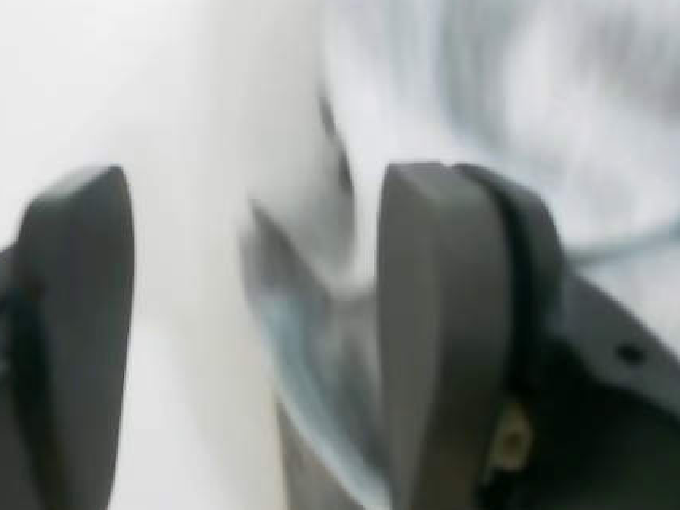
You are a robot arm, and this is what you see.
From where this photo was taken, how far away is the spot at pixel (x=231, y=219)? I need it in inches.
8.6 inches
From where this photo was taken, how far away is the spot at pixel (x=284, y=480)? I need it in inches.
8.3 inches
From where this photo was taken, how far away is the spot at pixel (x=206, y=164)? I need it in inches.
8.7 inches
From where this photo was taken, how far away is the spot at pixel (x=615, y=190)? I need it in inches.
8.0 inches
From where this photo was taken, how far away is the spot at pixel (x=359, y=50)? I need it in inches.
8.2 inches
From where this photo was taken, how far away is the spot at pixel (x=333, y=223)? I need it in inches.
8.3 inches
